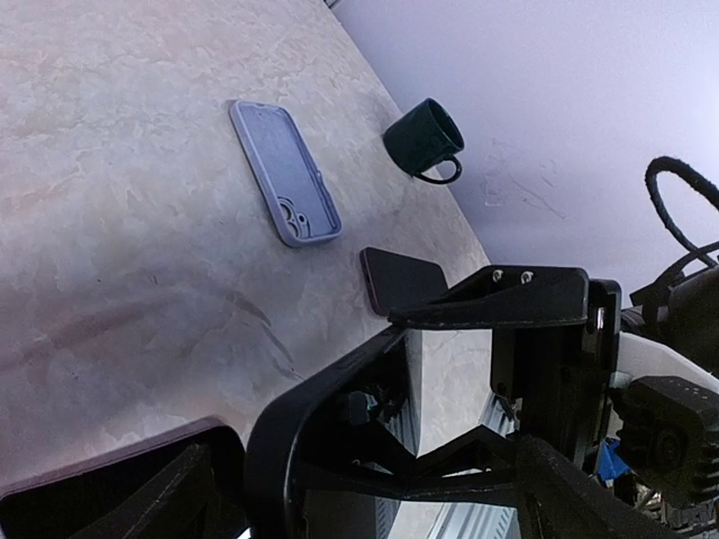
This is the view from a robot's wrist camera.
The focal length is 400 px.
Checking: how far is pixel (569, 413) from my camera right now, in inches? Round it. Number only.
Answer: 6
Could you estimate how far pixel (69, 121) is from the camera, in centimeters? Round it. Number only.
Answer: 21
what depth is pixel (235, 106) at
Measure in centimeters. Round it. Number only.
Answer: 33
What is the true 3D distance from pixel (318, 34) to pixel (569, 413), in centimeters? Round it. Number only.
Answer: 62
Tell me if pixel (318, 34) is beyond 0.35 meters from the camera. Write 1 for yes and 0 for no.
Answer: 1
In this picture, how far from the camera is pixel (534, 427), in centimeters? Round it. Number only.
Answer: 18
